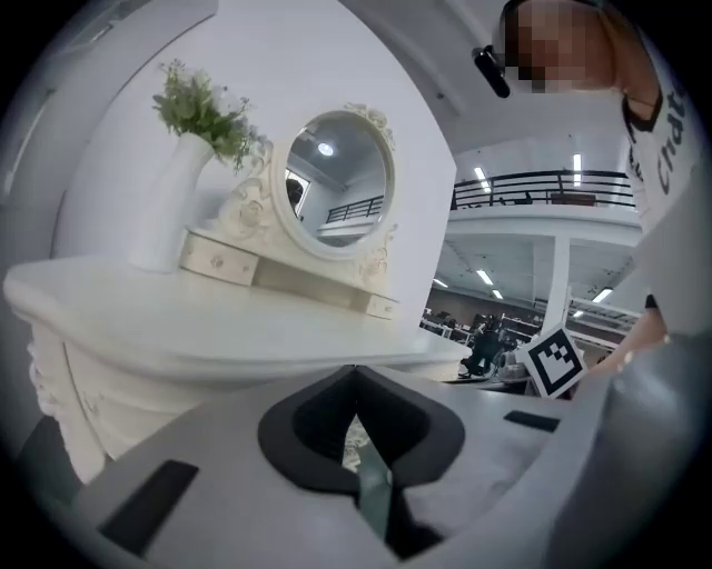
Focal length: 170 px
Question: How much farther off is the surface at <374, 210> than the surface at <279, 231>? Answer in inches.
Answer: 8.6 inches farther.

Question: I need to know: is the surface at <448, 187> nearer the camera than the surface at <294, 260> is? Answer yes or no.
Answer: no

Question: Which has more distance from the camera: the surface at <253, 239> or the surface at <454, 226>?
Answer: The surface at <454, 226> sits farther back.

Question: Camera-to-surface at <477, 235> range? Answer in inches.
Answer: Close to 96.3 inches.

